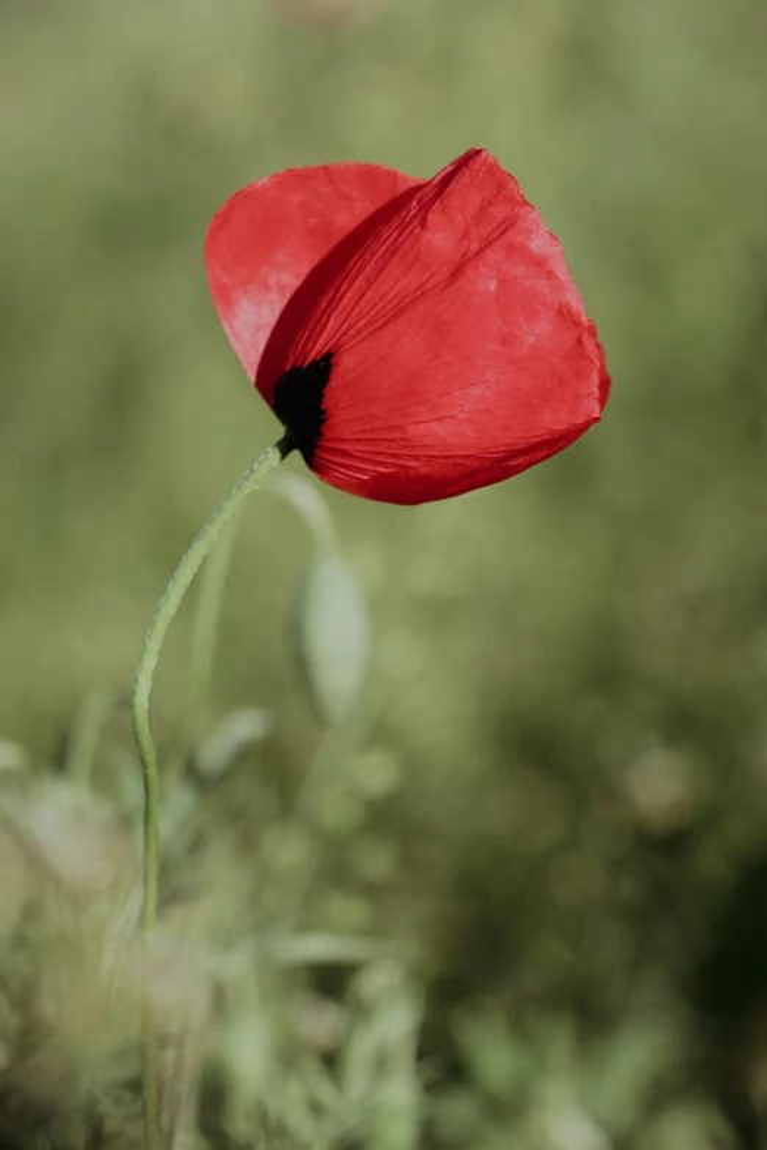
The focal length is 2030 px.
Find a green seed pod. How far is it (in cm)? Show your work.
Position in the image: (331, 636)
Edges: (326, 552), (335, 721)
Apparent size = sqrt((335 - 326)**2 + (721 - 552)**2) = 169 px
Real size ~ 2.5 cm
Depth = focal length * real size / apparent size = 2030 * 2.5 / 169 = 30.0 cm
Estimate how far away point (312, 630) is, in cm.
30.5
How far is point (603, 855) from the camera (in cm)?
39.9
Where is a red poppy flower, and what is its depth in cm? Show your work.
Position in the image: (406, 323)
Edges: (215, 218), (588, 426)
Apparent size = sqrt((588 - 215)**2 + (426 - 218)**2) = 427 px
Real size ~ 4.7 cm
Depth = focal length * real size / apparent size = 2030 * 4.7 / 427 = 22.3 cm
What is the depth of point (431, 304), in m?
0.223
